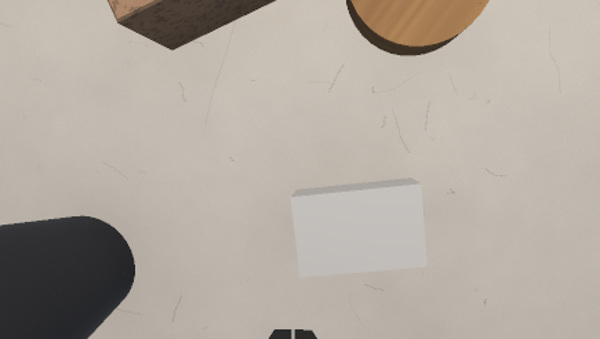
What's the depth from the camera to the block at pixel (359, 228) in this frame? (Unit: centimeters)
18cm
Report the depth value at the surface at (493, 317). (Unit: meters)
0.20m
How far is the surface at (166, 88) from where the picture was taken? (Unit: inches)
8in
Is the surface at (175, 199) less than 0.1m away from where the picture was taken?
no
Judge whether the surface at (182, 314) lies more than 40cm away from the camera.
no
